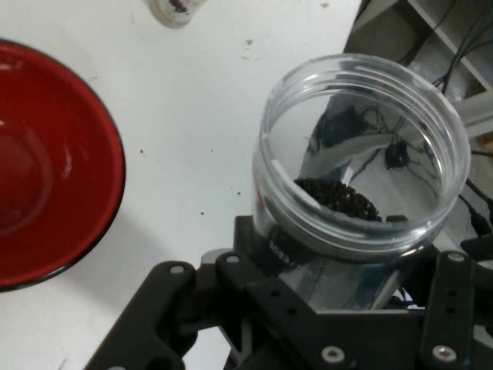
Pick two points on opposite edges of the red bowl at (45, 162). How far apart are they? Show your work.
Physical span ~ 13.3 cm
Edges: (63, 65), (63, 271)
Span in pixels = 271 - 65 = 206 px
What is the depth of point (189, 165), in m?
0.41
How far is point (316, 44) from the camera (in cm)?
52.9
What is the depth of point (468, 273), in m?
0.13
